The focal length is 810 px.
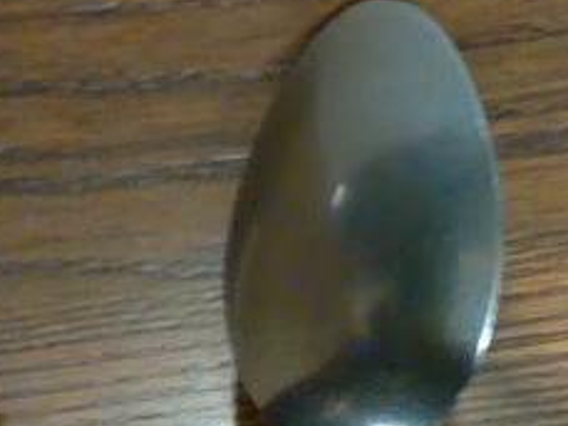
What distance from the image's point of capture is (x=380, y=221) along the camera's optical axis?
78mm

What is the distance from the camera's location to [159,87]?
0.295ft

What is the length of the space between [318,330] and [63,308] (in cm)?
3.6

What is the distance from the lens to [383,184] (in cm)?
7.7

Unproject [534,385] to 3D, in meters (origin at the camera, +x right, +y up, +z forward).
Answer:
(0.029, -0.020, 0.090)

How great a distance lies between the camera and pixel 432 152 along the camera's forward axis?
0.251 ft

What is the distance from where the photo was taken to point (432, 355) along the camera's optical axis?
8.0 centimetres

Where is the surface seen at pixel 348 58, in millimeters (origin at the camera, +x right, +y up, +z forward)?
(6, 15, 79)

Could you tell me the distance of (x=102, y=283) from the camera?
101 millimetres

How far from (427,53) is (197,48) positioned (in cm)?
2.5

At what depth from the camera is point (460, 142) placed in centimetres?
7.7

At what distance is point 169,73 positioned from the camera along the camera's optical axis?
8.9 centimetres

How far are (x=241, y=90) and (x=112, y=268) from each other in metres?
0.028

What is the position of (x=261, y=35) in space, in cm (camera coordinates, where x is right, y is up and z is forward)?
(-0.2, 1.8, 8.5)

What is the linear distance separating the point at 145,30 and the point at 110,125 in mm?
12

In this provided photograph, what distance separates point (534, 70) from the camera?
7.8 cm

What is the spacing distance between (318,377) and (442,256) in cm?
1.9
